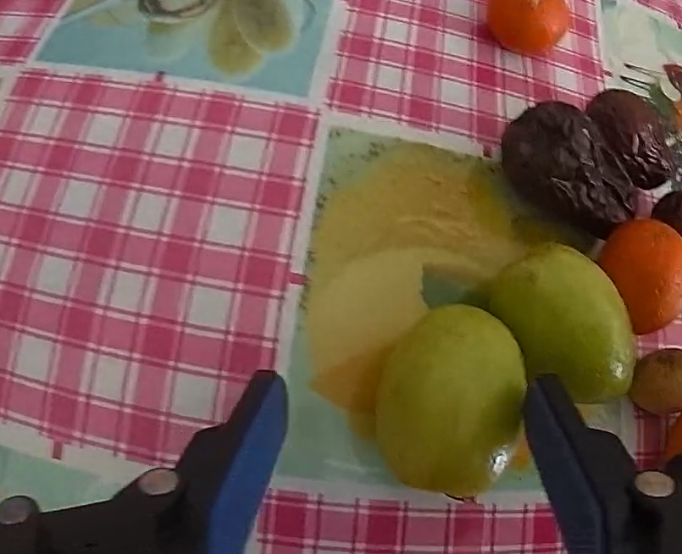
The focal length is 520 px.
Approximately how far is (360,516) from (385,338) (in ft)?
0.170

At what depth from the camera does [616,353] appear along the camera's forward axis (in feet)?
0.423

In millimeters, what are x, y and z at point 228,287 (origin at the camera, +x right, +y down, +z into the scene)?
(-33, 3, 148)

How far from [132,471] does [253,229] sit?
79 mm

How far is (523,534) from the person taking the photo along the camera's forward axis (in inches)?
5.34

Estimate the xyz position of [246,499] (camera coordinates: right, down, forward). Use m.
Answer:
(-0.018, 0.041, 0.088)

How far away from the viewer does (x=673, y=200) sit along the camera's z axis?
155mm

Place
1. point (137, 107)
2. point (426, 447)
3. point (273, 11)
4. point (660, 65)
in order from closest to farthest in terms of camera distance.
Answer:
point (426, 447) < point (137, 107) < point (273, 11) < point (660, 65)

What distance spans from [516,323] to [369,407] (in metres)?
0.047

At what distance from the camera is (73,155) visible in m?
0.154

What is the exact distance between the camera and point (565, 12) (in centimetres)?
17.5

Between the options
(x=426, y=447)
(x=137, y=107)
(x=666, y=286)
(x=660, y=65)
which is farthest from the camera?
(x=660, y=65)

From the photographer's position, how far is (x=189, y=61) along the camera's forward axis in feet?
0.557

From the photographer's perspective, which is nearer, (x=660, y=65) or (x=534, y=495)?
(x=534, y=495)

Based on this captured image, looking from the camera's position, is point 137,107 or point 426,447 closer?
point 426,447

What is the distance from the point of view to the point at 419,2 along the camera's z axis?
0.642 ft

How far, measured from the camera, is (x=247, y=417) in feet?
0.325

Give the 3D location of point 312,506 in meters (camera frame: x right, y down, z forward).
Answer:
(-0.009, 0.063, 0.133)

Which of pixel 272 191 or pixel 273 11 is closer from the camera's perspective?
pixel 272 191

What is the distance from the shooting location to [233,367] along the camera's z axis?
14.2 cm

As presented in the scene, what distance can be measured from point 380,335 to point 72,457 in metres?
0.097

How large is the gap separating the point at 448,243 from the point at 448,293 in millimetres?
17

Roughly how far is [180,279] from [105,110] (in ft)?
0.222
